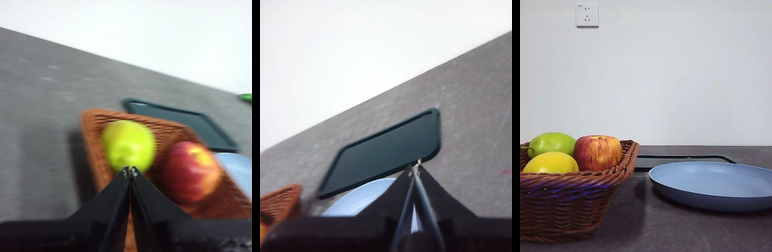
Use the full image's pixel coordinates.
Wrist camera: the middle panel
Q1. How far does the flat black tray at pixel <384, 152> lie from the point of view of this shot?
A1. 46.5 centimeters

Q2. Tell me which way, left or right, the TCP should go for the flat black tray at pixel <384, 152>.
A2. left

